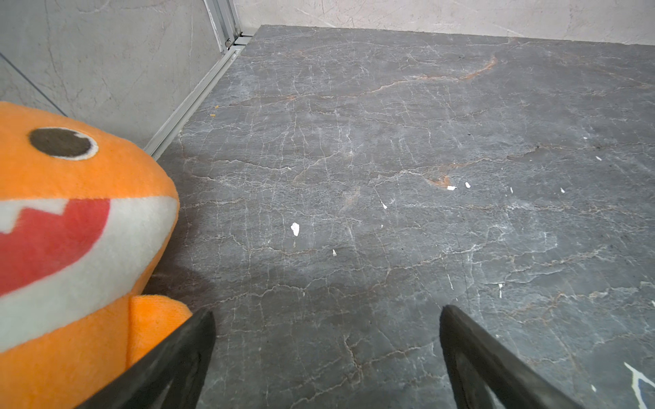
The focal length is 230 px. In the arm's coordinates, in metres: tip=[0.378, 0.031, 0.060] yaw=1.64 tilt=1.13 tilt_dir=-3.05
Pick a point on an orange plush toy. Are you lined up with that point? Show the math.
Orange plush toy: pixel (70, 230)
Spot straight below the gripper: (329, 343)
Offset right in the image ≈ -0.107 m
Offset up in the image ≈ 0.031 m
Image right, in the arm's axes = (cos(yaw), sin(yaw)) = (cos(1.64), sin(1.64)) = (-0.069, 0.998)
Image up, in the arm's axes = (-sin(yaw), cos(yaw)) = (-0.998, -0.069)
Move = offset right * image right + offset up * image up = -0.107 * (-0.069, 0.998) + 0.031 * (-0.998, -0.069) = (-0.024, -0.109) m
Goal = tip + move = (0.378, 0.031) + (-0.024, -0.109) = (0.354, -0.078) m
Length of the move = sqrt((-0.024)^2 + (-0.109)^2) = 0.112 m
Lined up (within 0.02 m)? 0.112 >= 0.02, so no
